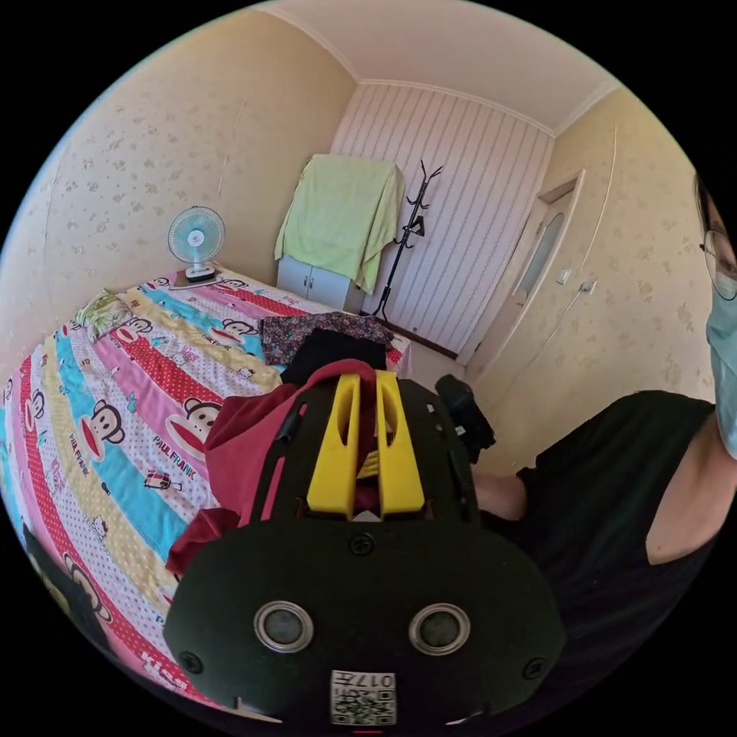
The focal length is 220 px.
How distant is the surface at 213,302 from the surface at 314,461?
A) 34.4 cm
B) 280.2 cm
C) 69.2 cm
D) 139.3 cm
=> D
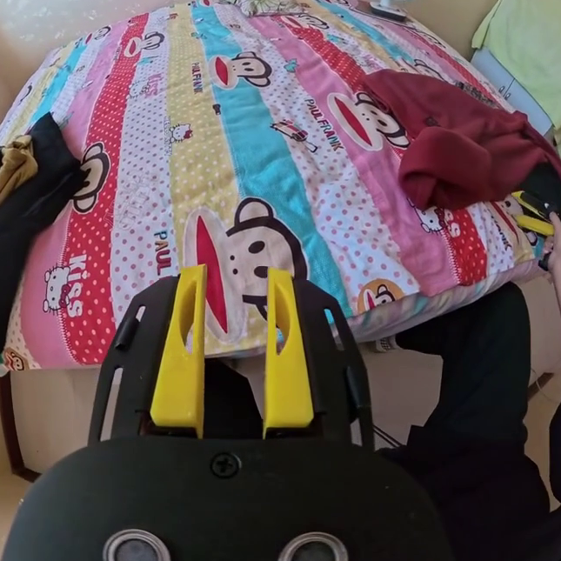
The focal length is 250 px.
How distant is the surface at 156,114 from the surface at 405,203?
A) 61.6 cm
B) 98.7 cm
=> A
